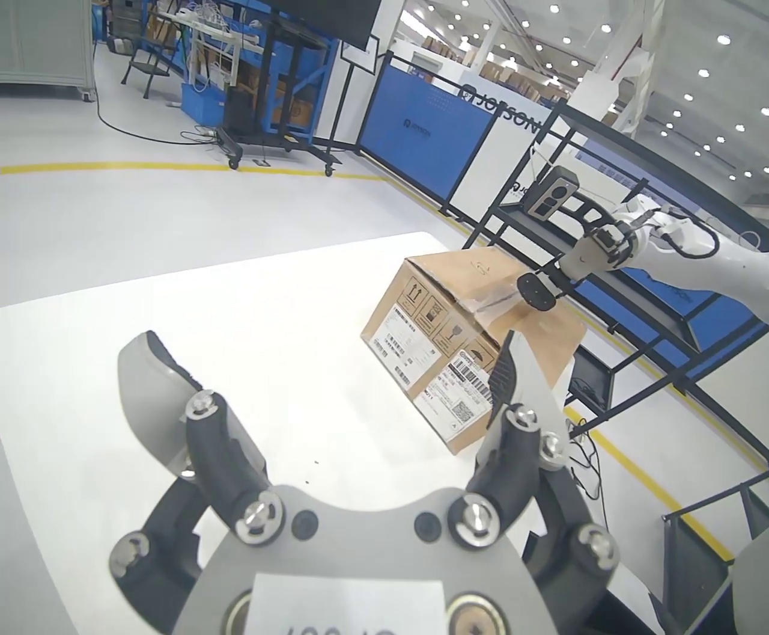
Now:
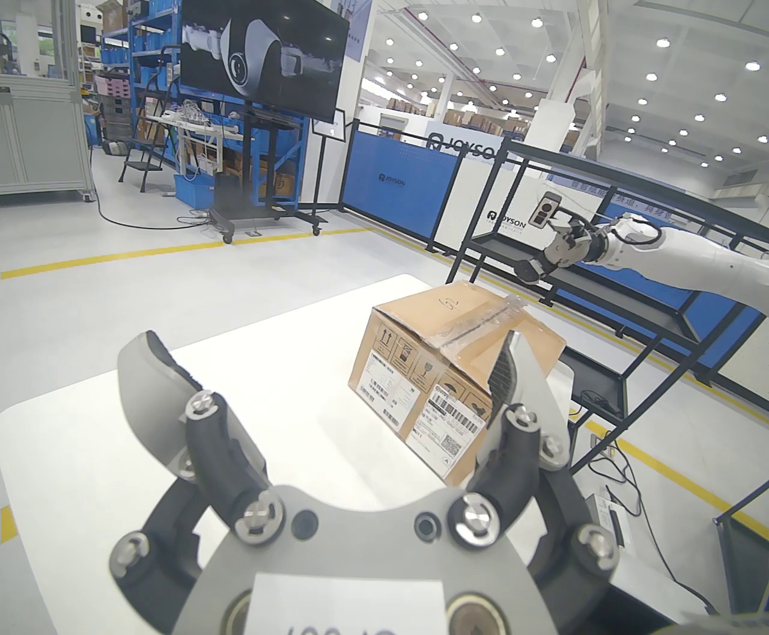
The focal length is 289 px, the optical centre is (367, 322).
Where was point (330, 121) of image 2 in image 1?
[362, 48]
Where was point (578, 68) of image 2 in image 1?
[632, 45]
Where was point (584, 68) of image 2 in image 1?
[639, 47]
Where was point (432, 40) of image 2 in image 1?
out of view
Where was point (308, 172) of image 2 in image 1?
[328, 103]
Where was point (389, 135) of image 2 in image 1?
[420, 76]
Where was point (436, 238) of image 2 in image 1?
[452, 201]
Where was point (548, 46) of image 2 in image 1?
[605, 14]
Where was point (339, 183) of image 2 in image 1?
[360, 121]
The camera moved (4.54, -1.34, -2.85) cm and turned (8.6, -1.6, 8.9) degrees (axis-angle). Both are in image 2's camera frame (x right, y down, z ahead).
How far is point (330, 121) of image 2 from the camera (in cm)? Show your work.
Same point in image 1: (362, 48)
Lens distortion: too large to triangulate
Depth by eye ≈ 272.5 cm
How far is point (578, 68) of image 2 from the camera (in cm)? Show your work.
Same point in image 1: (632, 45)
Lens distortion: too large to triangulate
Depth by eye ≈ 341.9 cm
